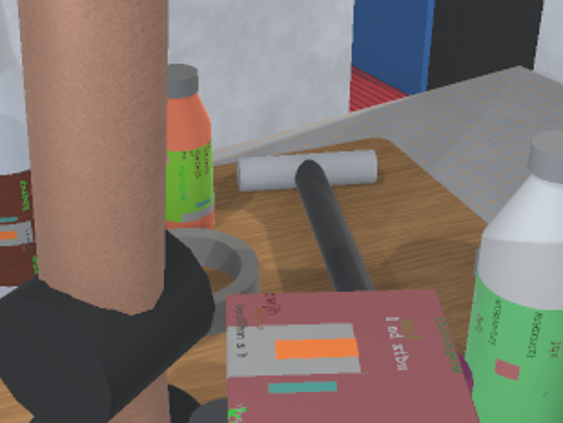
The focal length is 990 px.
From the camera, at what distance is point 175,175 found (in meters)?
0.703

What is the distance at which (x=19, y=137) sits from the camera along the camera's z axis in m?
0.561

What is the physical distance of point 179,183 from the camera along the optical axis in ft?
2.317

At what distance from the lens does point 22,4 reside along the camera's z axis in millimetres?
369

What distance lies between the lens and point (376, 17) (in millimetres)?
2818

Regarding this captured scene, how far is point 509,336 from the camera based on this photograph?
48.3 cm

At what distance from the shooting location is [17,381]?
1.486ft

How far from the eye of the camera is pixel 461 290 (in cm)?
67.3

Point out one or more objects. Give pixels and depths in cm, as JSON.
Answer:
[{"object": "bottle", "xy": [536, 307], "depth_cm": 46.9}]

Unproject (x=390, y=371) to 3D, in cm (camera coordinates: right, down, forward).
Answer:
(3.1, 4.6, 28.0)
